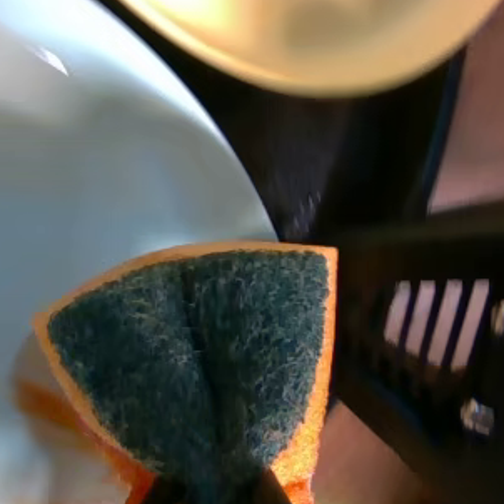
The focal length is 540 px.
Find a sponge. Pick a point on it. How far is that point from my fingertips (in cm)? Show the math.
Where the fingertips would meet: pixel (207, 485), depth ≈ 9.5 cm
Sponge: pixel (187, 341), depth ≈ 8.5 cm
Ahead = object depth − fingertip depth = 8.5 − 9.5 = -1.0 cm
Right of the fingertips ≈ -0.3 cm
Down from the fingertips ≈ -2.6 cm
Straight-line distance = √(ahead² + right² + down²) = √((-1.0)² + (-0.3)² + (-2.6)²) = 2.8 cm
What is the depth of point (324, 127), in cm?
17.5
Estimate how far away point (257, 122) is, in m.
0.158
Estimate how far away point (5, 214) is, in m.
0.106
